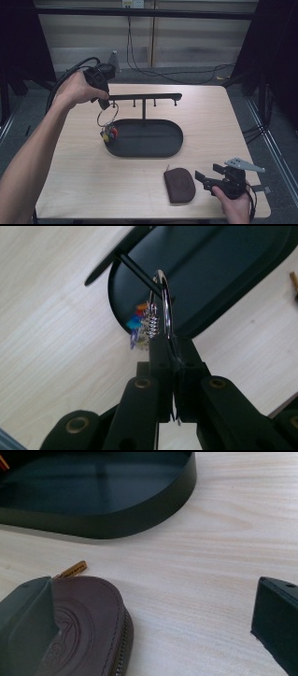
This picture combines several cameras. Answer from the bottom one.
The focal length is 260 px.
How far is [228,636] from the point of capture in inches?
6.29

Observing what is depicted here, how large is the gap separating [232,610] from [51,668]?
0.115 meters

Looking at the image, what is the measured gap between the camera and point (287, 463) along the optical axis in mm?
246

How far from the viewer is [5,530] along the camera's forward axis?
0.286m

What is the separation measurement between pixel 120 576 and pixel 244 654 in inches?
4.08

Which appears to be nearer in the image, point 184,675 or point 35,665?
point 35,665

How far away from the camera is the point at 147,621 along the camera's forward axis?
0.177 meters

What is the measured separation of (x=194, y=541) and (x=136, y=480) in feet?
0.360

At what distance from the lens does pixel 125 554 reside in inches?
8.69

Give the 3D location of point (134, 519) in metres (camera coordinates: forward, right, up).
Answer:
(0.220, -0.012, 0.037)

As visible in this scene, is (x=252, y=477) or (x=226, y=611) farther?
(x=252, y=477)

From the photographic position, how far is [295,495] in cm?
22.0

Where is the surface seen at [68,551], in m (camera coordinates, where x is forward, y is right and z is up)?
(0.240, -0.075, 0.012)

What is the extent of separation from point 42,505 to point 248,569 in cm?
23.5

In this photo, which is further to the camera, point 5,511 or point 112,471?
point 112,471

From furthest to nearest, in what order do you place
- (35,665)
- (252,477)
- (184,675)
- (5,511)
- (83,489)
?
(83,489)
(5,511)
(252,477)
(184,675)
(35,665)

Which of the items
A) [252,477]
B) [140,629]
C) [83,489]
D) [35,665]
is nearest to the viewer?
[35,665]

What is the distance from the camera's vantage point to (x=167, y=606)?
181 mm

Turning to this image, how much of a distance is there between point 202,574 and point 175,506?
74mm

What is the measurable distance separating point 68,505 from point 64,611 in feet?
0.518

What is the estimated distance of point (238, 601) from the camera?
17.2cm

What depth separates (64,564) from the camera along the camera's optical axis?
0.230m

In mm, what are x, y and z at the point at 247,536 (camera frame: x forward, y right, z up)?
(205, 74, 21)
